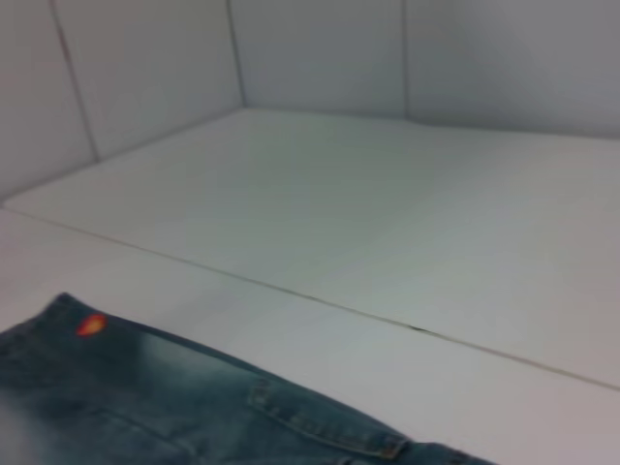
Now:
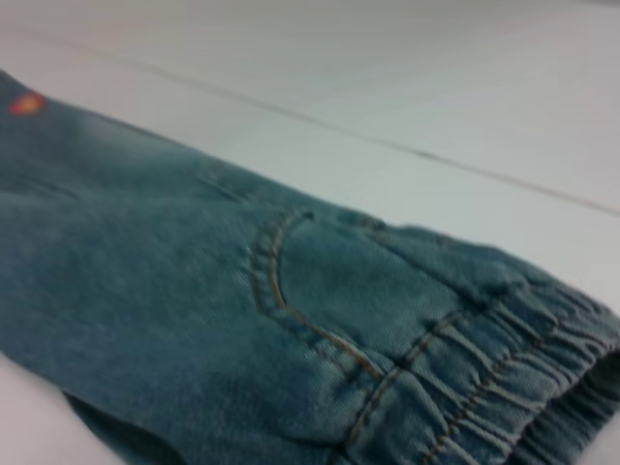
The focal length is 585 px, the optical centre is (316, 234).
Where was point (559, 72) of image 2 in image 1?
[546, 227]
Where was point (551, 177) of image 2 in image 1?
[544, 348]
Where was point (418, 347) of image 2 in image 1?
out of view
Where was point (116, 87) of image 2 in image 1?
[169, 291]
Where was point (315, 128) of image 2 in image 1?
[337, 315]
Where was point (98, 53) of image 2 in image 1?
[150, 255]
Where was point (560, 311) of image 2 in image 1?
out of view
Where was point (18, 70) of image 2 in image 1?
[86, 282]
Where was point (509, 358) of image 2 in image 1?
out of view
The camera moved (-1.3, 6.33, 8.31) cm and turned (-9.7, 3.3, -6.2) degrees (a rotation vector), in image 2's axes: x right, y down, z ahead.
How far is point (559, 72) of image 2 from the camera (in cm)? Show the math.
In image 1: (546, 227)
Lens distortion: small
Corrected for the turn = (546, 227) rotated by (9.7, -3.3, 6.2) degrees = (515, 151)
Disparity in y = 151 − 72 = 79 px
Pixels from centre = 151 − 234 = -83 px
Depth = (focal length × move down − pixels from centre × move ahead) / disparity = (585 × 6.33 − (-83) × 8.31) / 79 = (3703.05 − (-689.73)) / 79 = 4392.78 / 79 = 55.6 cm
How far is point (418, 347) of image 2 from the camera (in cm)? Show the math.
In image 1: out of view, so can't triangulate
Depth by eye ≈ 23.5 cm
